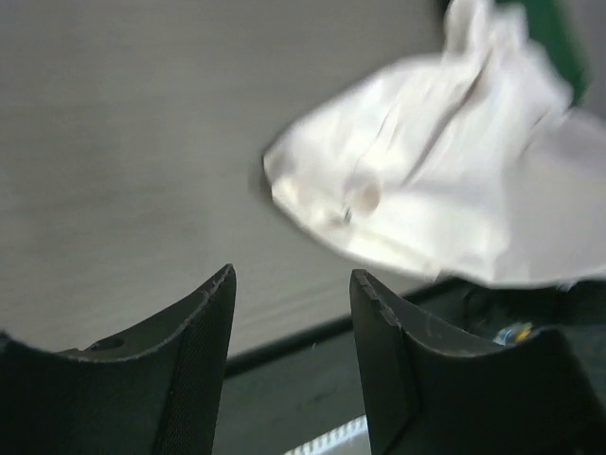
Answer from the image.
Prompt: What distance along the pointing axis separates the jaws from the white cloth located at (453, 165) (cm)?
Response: ~26.4 cm

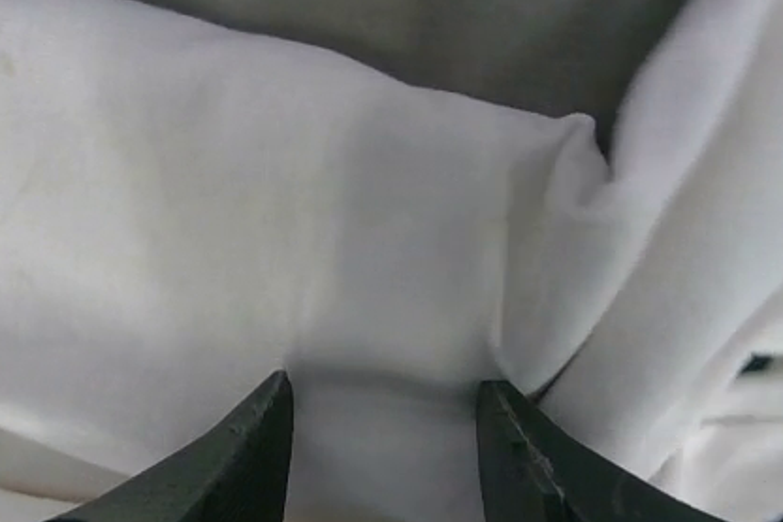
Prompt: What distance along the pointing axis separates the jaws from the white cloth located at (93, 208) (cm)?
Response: ~1.7 cm

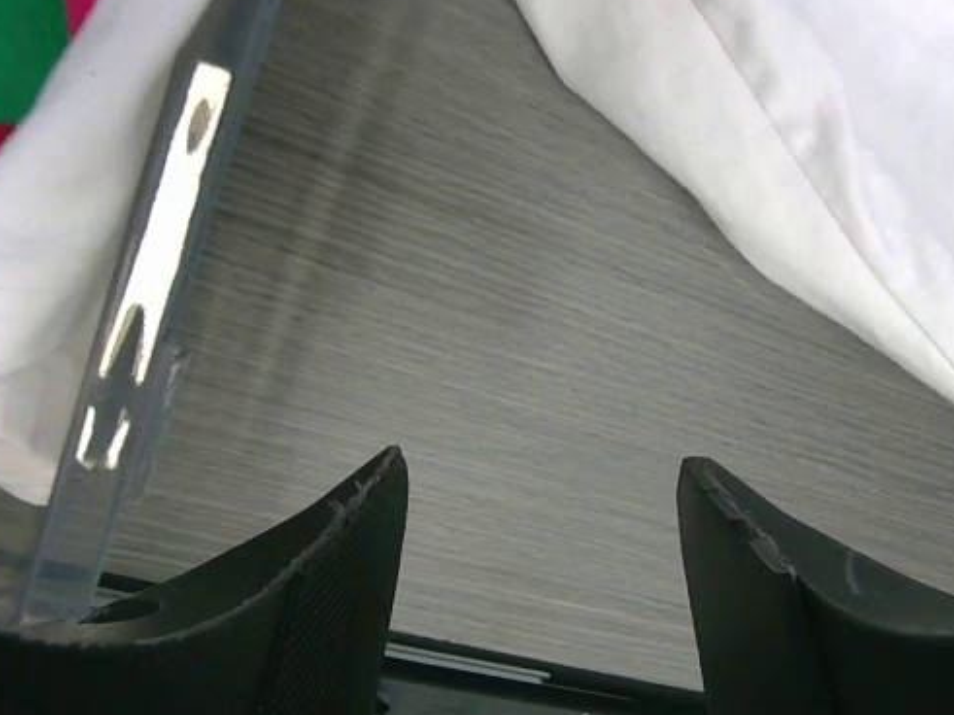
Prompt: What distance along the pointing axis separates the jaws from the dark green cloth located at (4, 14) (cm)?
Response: ~9.1 cm

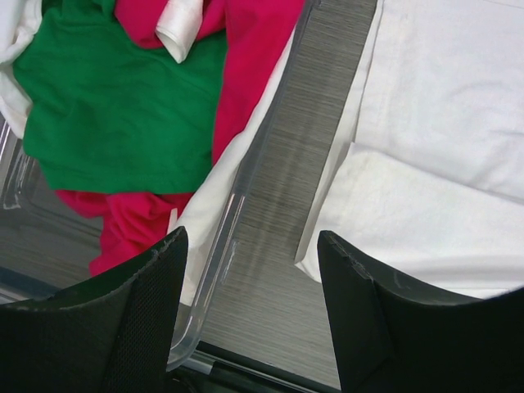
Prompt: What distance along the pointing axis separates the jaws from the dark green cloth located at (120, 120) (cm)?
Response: ~16.3 cm

